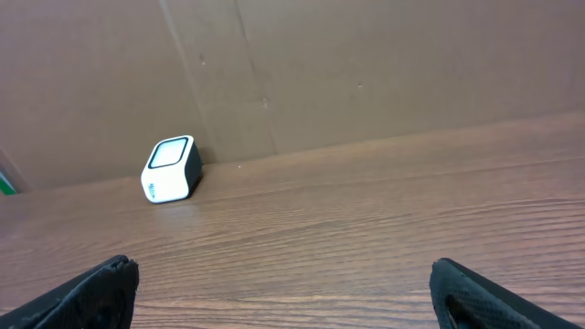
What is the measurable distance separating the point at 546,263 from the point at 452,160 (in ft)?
0.720

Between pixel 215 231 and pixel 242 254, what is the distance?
8.1 centimetres

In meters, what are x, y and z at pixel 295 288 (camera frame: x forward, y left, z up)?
(0.316, -0.006, -0.134)

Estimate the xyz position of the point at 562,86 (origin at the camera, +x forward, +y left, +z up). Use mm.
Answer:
(513, -477, 134)

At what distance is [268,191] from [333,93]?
0.231 metres

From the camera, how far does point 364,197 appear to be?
0.435m

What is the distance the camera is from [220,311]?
12.27 inches

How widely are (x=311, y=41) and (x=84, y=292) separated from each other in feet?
1.793

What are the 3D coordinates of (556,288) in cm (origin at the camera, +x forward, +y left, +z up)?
(25.1, -22.7, -10.7)

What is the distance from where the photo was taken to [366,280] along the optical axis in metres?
0.304

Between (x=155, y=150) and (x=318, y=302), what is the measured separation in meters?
0.466

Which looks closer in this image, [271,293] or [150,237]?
[271,293]

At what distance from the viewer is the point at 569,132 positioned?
46.5cm

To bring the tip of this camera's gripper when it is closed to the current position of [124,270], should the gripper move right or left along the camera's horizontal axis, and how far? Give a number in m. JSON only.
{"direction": "left", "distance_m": 0.047}

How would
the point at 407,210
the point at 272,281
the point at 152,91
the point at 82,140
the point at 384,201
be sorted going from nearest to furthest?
the point at 272,281 < the point at 407,210 < the point at 384,201 < the point at 152,91 < the point at 82,140

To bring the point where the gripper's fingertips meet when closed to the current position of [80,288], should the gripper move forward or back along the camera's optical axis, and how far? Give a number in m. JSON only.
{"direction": "back", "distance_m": 0.025}

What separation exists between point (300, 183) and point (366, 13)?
0.316 m

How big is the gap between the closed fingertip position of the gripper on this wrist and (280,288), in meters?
0.248

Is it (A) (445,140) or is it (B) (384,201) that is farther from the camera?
(A) (445,140)

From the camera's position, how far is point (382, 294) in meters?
0.285

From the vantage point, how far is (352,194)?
17.71 inches

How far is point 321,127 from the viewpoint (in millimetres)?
617

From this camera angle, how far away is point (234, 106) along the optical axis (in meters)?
0.628

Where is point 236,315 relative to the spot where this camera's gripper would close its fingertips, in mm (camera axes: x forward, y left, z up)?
(208, 55, -122)

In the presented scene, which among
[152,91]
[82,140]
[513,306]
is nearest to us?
[513,306]

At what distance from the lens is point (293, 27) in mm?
539

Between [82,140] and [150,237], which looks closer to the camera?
[150,237]
